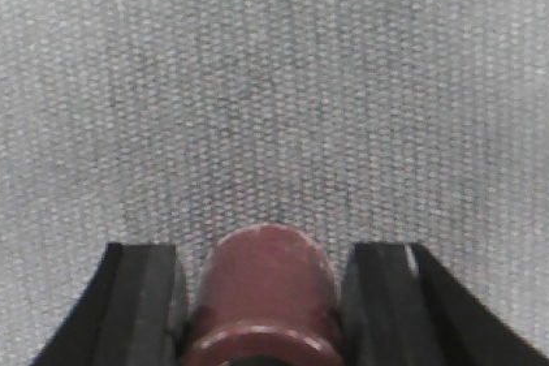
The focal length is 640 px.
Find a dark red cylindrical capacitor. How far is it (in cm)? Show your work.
Position in the image: (266, 326)
Opposite edges: (189, 337), (340, 337)
Span in pixels = 340 - 189 = 151 px
Physical span ≈ 2.2 cm
Distance = focal length * physical span / span in pixels = 640 * 2.2 / 151 = 9.3 cm
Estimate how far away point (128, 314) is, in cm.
8.8
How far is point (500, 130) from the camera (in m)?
0.129
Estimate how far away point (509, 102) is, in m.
0.127
